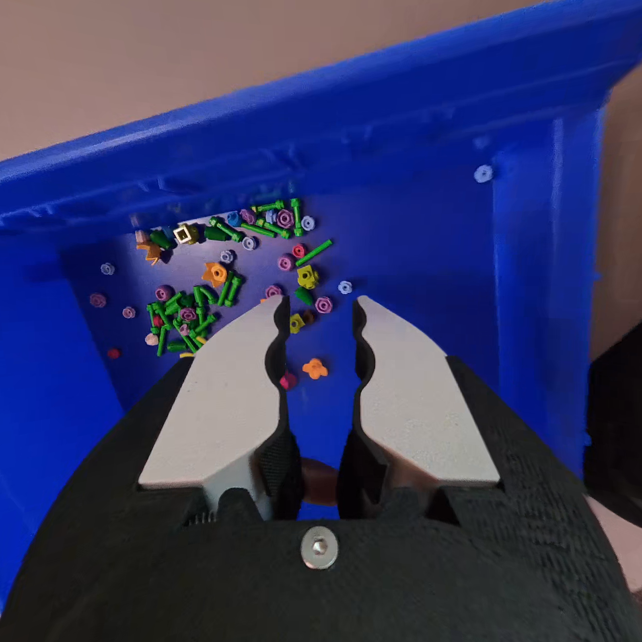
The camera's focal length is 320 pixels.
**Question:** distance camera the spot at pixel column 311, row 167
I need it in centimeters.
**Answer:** 12.7 centimeters

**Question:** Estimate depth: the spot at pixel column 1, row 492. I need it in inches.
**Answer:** 6.4 inches

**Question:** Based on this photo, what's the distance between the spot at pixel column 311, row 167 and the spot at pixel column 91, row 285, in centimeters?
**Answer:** 17.2 centimeters

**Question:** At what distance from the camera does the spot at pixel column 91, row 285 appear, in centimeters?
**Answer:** 21.1 centimeters

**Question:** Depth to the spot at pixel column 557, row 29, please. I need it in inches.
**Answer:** 2.6 inches

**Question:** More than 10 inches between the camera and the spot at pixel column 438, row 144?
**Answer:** no

